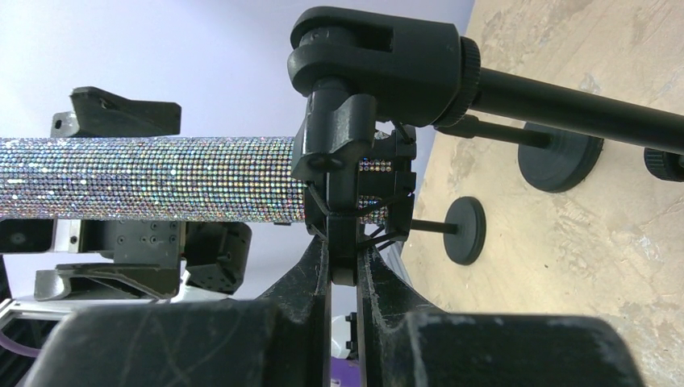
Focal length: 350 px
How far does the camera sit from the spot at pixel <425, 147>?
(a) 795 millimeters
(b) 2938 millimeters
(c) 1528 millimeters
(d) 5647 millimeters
a
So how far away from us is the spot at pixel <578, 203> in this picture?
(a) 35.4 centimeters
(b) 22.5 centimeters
a
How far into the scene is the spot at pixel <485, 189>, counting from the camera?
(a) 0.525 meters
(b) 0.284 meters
a
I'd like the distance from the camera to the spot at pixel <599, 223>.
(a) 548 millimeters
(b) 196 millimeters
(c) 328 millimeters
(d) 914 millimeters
c
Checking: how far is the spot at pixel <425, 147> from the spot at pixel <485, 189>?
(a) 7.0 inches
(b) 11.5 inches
b
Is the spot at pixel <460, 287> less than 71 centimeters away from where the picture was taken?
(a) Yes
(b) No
a
